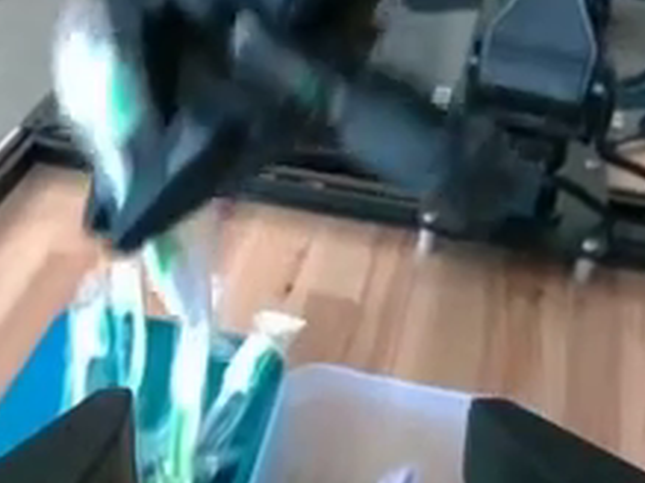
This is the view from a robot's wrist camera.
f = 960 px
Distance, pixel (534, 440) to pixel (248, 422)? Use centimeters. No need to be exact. I get 39 cm.
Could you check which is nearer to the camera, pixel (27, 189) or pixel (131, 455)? Pixel (131, 455) sits closer.
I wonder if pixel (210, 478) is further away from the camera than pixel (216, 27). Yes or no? Yes.
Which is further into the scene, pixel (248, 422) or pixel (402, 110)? I'd go with pixel (248, 422).
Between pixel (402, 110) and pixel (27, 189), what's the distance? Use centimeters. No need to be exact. I'd say 54 cm.
